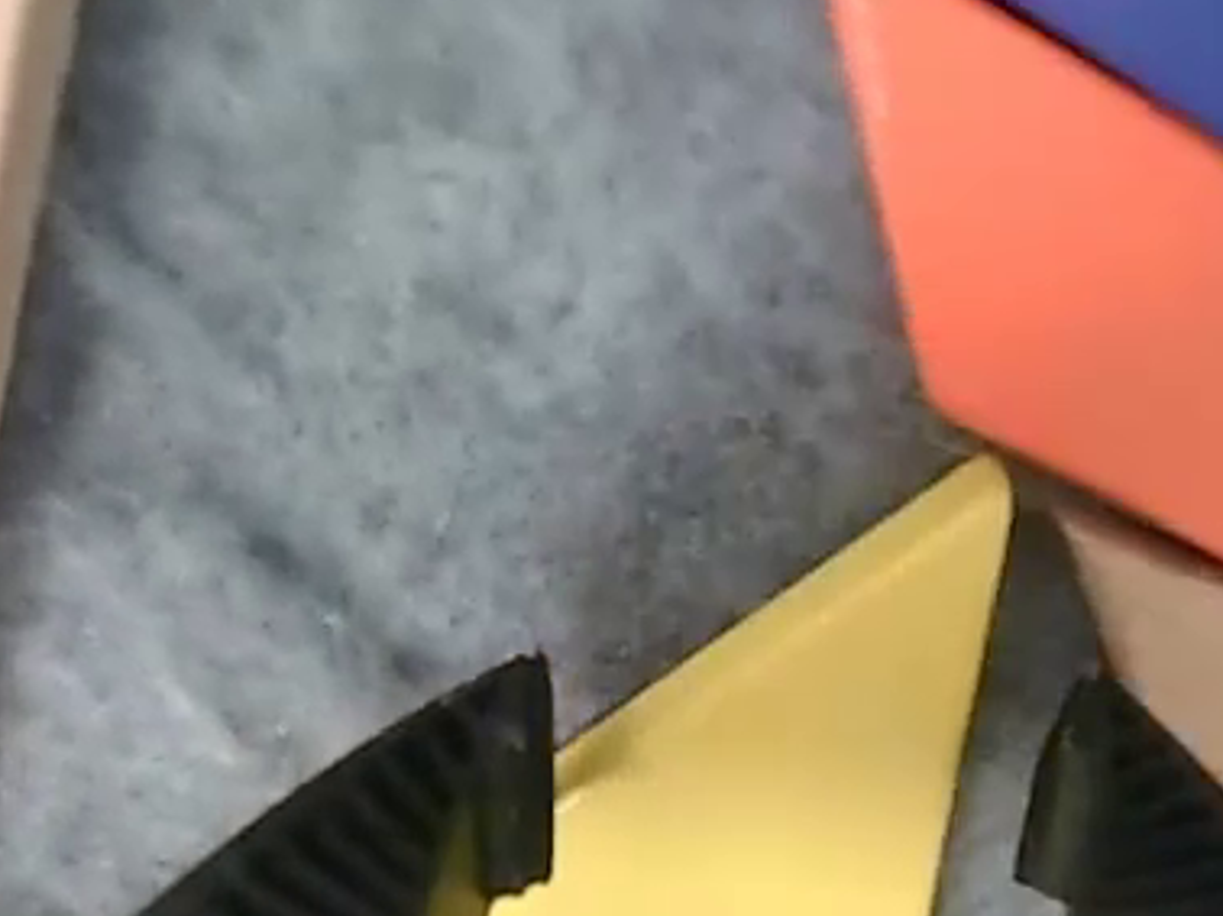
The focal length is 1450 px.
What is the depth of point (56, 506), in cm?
11.8
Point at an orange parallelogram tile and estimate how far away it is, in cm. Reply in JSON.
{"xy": [1137, 312], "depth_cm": 10.2}
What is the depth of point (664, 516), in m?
0.12
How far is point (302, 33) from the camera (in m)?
0.10
